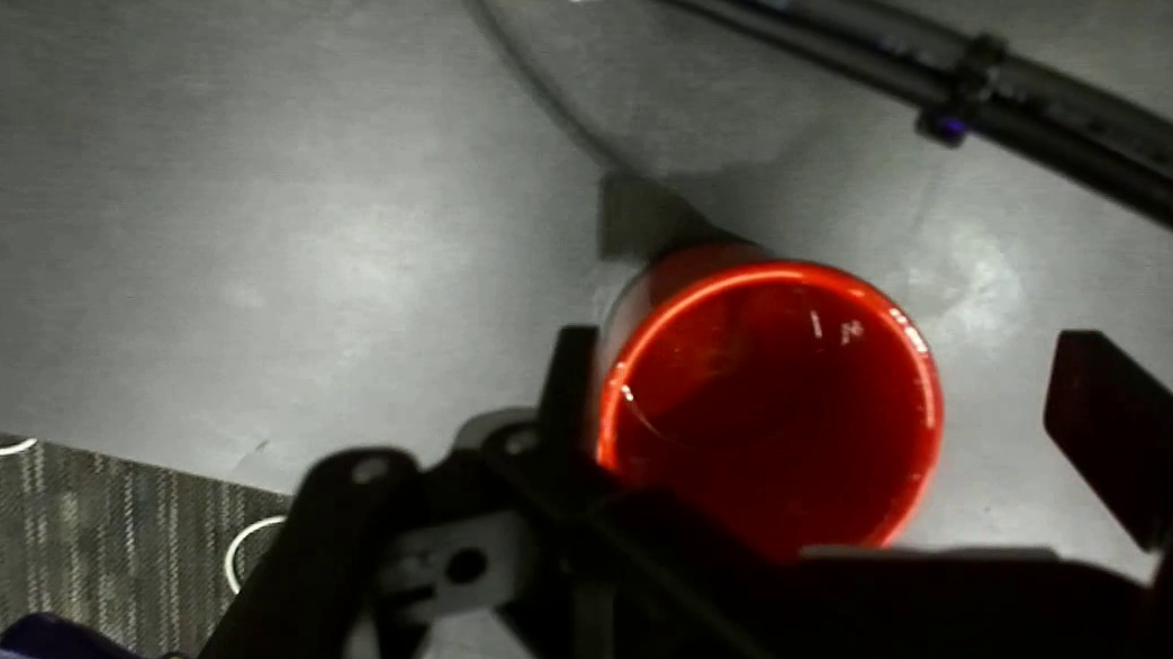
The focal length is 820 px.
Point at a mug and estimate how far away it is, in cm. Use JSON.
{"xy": [778, 414], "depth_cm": 28.9}
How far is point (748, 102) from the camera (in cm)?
27.9
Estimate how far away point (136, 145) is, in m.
0.259
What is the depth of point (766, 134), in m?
0.282
